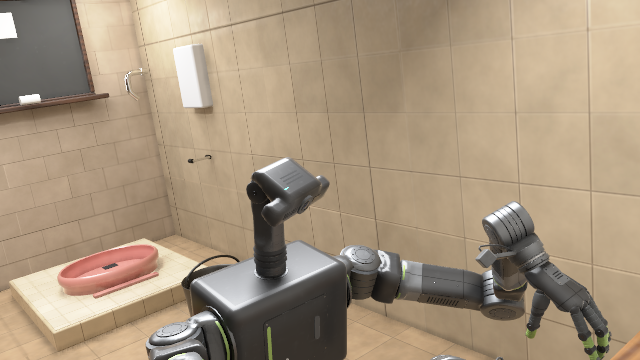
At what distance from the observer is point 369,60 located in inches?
111.93

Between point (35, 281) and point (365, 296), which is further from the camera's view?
point (35, 281)

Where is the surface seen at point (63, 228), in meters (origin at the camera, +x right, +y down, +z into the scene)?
(-2.201, 0.416, 4.750)

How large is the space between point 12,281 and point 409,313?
3.12 metres

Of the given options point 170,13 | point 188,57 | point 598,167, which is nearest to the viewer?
point 598,167

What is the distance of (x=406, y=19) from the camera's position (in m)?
2.60

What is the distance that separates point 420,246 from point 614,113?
3.938ft

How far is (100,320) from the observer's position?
3.47 metres

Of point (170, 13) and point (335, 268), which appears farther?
point (170, 13)

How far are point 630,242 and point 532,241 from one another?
131.8 centimetres

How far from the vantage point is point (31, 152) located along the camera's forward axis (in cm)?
453.7

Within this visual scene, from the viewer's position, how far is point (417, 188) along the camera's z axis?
2.80m

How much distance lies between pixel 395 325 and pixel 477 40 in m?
1.63

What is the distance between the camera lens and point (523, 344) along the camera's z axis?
2.53 meters

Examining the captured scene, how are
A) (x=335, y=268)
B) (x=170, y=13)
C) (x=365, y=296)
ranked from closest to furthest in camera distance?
(x=335, y=268)
(x=365, y=296)
(x=170, y=13)

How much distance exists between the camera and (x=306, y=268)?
1121mm

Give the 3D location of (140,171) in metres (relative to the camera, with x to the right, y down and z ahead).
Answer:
(-1.665, -0.079, 5.133)

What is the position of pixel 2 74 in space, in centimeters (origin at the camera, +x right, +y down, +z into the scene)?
(-247.7, -82.3, 431.9)

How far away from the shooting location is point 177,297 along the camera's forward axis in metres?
3.79

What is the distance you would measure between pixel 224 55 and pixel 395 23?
164.1 cm

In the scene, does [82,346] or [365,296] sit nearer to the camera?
[365,296]

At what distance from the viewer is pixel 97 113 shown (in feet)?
15.88

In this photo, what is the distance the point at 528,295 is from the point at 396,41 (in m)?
1.32
